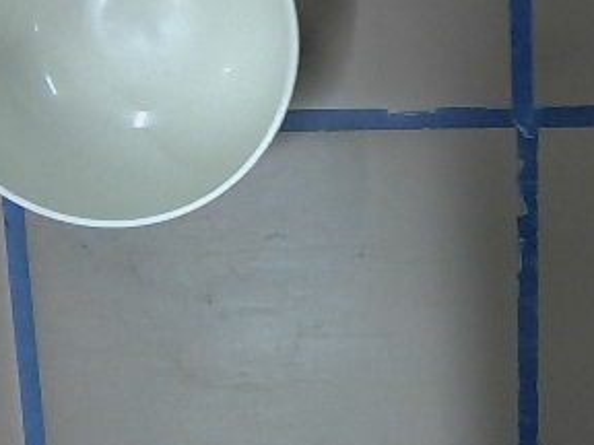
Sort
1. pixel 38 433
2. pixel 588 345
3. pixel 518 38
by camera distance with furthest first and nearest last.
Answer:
pixel 38 433 > pixel 588 345 > pixel 518 38

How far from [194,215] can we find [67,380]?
0.105 metres

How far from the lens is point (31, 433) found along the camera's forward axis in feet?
1.638

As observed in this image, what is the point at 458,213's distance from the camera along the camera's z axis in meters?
0.447

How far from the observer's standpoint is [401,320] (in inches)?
18.22

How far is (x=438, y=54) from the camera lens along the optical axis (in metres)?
0.431

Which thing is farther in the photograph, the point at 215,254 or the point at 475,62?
the point at 215,254

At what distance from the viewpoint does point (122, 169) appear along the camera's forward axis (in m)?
0.441

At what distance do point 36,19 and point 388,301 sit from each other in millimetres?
206

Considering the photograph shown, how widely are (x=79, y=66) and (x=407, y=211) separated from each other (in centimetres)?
16.4

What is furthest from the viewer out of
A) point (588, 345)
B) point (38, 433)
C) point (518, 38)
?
point (38, 433)

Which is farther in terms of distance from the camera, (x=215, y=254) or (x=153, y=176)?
(x=215, y=254)

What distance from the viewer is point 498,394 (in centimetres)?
46.5

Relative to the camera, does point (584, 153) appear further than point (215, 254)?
No

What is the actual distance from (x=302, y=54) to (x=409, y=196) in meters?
0.083

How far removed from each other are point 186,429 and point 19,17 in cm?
21.1

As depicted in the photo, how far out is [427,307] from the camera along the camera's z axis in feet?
1.509

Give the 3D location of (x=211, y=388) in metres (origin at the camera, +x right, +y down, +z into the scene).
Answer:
(-0.041, 0.081, 0.483)

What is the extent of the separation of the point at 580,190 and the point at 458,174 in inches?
2.28

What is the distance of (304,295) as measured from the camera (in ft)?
1.531

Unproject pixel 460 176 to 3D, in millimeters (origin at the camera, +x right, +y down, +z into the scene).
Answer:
(77, -22, 442)

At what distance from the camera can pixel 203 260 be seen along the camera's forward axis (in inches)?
18.49

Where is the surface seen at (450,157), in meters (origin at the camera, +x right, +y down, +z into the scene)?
(0.071, -0.030, 0.441)
